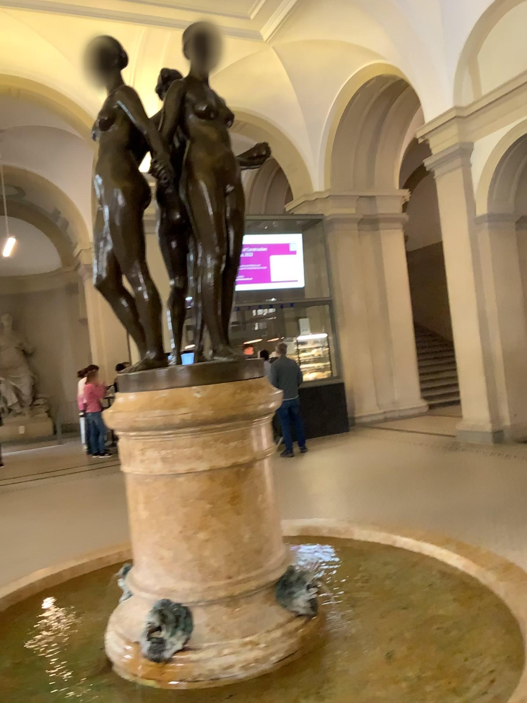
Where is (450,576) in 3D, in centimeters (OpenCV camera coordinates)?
(63, 77, 198)

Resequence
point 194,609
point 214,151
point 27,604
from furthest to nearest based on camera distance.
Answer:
point 27,604 > point 214,151 > point 194,609

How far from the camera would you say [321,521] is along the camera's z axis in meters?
2.61

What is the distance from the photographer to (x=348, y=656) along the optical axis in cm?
167

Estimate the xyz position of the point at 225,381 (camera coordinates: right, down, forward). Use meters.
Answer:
(-0.11, 0.09, 1.60)

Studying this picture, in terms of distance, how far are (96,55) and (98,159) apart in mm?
317

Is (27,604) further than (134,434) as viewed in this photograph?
Yes

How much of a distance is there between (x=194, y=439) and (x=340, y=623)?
78 cm

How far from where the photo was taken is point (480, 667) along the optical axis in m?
1.52

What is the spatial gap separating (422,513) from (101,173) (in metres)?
2.01

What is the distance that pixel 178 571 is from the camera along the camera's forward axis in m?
1.57

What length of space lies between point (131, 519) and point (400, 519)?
131 centimetres

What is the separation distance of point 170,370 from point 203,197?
19.3 inches

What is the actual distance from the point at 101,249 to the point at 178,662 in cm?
112

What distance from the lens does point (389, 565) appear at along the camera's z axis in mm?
2172

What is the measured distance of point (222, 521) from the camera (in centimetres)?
158

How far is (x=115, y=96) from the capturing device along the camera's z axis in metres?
1.68

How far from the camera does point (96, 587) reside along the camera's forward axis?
2.42 m

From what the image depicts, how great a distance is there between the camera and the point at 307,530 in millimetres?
2578

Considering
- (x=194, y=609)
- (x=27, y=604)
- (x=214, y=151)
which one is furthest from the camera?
(x=27, y=604)

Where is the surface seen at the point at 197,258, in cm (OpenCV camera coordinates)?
(-19, -26, 164)

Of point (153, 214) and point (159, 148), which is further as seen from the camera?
point (153, 214)
